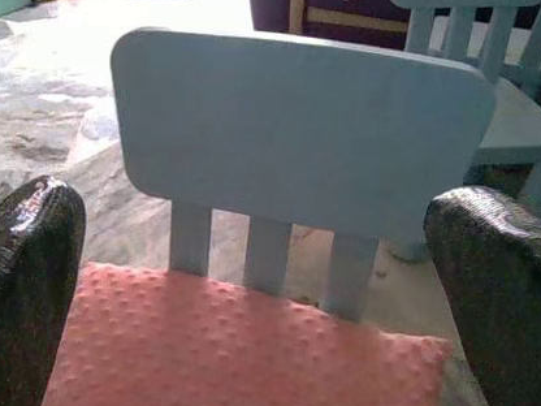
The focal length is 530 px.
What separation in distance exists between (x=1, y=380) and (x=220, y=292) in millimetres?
541

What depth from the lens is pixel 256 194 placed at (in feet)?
1.86

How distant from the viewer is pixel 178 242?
2.039 ft

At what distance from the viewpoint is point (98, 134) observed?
1.51 metres

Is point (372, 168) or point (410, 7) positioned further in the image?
point (410, 7)

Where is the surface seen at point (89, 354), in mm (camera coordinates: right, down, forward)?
(-188, 157, 545)

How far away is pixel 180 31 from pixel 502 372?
47.6cm

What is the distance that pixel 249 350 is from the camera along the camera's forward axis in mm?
542

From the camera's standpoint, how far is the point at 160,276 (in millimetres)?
620

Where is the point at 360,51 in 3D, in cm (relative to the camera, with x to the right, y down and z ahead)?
(8.2, -13.9, 48.7)

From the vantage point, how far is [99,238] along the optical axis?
46.55 inches

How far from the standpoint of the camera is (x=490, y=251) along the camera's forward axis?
8.5 cm

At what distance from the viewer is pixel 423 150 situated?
0.52m

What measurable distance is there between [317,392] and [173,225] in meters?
0.24

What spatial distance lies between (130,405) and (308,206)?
0.26m

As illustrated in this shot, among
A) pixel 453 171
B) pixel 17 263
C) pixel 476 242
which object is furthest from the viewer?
pixel 453 171

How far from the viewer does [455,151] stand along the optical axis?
0.51m

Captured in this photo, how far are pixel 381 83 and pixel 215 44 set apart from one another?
0.529ft

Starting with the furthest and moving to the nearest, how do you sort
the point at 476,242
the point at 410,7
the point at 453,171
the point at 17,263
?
the point at 410,7
the point at 453,171
the point at 476,242
the point at 17,263

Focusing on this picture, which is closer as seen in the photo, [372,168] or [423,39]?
[372,168]

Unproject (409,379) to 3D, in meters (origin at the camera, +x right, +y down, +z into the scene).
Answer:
(0.132, 0.169, 0.543)

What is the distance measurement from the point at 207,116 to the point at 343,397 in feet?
0.99
